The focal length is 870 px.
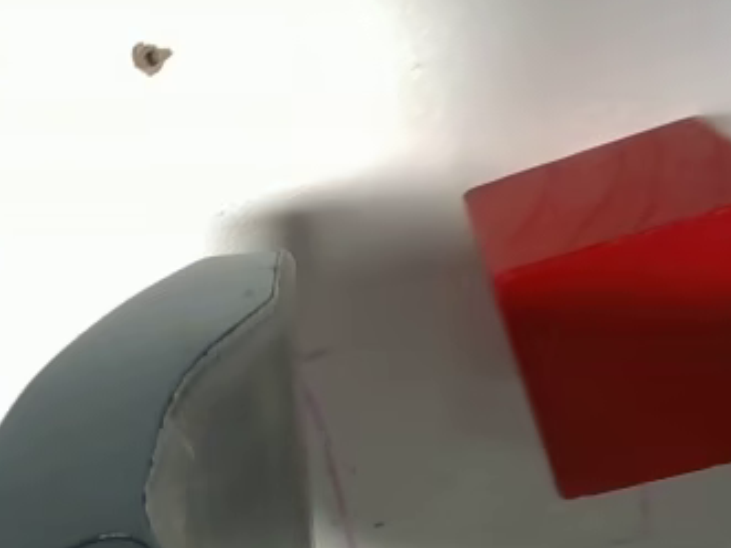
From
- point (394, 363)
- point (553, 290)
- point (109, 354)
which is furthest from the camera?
point (394, 363)

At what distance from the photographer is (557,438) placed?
0.13 metres

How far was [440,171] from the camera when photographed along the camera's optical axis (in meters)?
0.15

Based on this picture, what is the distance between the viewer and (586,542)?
184 millimetres

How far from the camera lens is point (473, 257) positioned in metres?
0.16

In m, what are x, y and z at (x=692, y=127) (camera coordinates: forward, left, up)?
(0.146, -0.052, 0.023)

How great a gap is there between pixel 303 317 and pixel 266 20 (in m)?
0.05

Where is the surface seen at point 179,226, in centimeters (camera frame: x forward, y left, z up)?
(15.8, 3.4, 0.9)

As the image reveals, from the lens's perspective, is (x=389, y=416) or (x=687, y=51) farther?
(x=389, y=416)

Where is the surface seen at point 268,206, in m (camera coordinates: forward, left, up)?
(0.157, 0.018, 0.012)

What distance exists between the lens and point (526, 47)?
0.15 meters

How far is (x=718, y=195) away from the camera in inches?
4.81

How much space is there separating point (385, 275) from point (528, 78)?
42mm

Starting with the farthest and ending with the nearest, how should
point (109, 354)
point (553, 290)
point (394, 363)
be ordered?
point (394, 363), point (553, 290), point (109, 354)

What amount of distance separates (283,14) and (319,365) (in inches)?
2.58

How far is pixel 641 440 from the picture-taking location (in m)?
0.13

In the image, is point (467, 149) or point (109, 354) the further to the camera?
point (467, 149)

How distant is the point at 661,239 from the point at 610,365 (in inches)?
0.76

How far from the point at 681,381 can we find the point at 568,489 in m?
0.02

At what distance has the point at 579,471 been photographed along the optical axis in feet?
0.43

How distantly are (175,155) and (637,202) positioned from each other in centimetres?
7.7

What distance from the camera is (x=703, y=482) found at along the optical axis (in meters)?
0.18

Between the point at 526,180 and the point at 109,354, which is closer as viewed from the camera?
the point at 109,354
